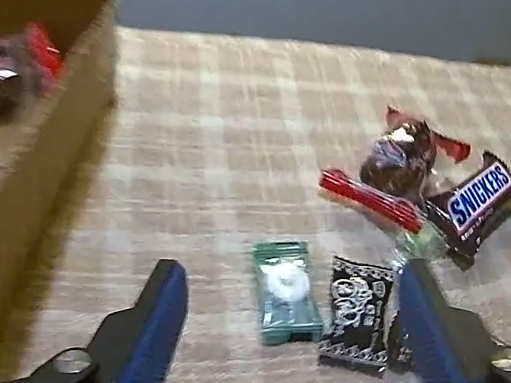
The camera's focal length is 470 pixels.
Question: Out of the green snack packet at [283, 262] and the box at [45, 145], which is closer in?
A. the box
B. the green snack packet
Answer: A. the box

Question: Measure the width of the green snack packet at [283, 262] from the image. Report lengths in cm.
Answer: 2.2 cm

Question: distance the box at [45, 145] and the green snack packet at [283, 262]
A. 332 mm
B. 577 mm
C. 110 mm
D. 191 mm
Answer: C. 110 mm

